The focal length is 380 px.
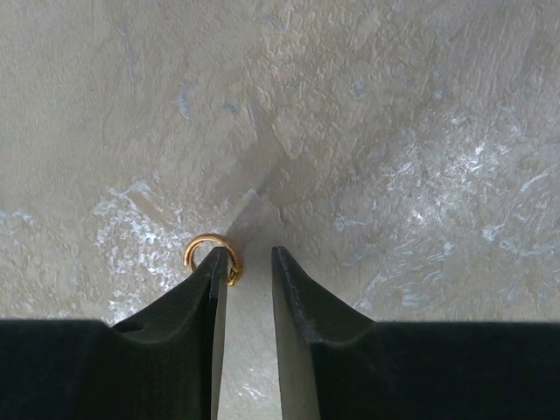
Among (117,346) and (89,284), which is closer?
(117,346)

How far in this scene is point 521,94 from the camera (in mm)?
135

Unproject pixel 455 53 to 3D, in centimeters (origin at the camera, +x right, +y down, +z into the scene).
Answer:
(5.9, -5.3, 13.3)

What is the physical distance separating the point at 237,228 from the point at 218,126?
4.1 cm

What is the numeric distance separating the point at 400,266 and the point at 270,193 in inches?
2.28

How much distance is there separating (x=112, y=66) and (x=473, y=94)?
0.429 ft

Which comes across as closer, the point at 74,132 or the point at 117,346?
the point at 117,346

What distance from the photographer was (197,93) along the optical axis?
0.461ft

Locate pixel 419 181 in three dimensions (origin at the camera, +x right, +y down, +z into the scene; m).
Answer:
(0.051, -0.010, 0.143)

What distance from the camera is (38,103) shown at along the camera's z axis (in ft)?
0.475

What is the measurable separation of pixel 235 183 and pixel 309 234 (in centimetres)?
3.5

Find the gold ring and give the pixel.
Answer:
(209, 251)

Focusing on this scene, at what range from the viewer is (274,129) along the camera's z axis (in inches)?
5.59

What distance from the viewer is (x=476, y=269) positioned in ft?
0.492

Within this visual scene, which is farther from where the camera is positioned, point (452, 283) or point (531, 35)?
point (452, 283)

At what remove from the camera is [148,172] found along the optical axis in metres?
0.149

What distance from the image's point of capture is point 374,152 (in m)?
0.142

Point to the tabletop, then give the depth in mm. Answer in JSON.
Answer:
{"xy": [418, 122], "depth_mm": 139}

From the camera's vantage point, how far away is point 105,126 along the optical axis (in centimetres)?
14.5
